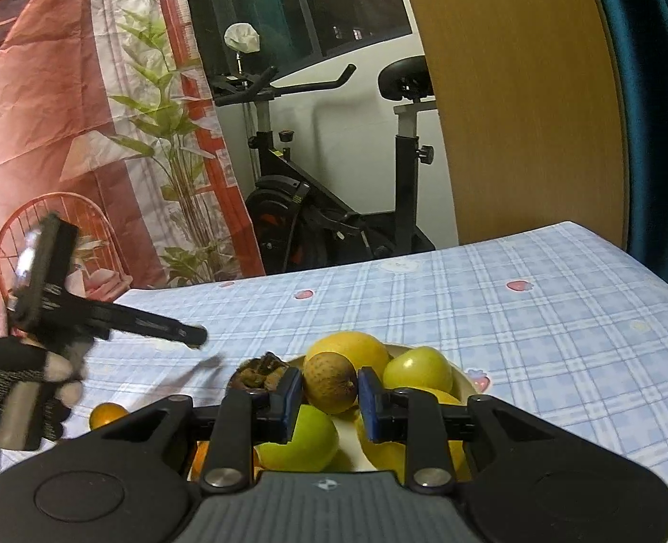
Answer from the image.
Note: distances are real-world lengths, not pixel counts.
Query: How far is it from the spot at [276, 317] over to the spot at [233, 342]? Answer in a sentence.
Result: The actual distance between the spot at [276, 317] and the spot at [233, 342] is close to 6.2 cm.
Query: Estimate the camera's range to the spot at [326, 169]. Answer in a sentence.
Result: From where the picture was taken, the spot at [326, 169] is about 148.3 cm away.
Query: The spot at [422, 34] is how far from the camera? Answer in a sentence.
Result: The camera is separated from the spot at [422, 34] by 47.9 cm.
Query: What's the depth to the spot at [383, 56]? Answer in a sentence.
Result: The spot at [383, 56] lies at roughly 109.7 cm from the camera.
Query: Depth to the spot at [276, 317], please. Answer in a sentence.
Result: The spot at [276, 317] appears at a camera distance of 42.5 cm.
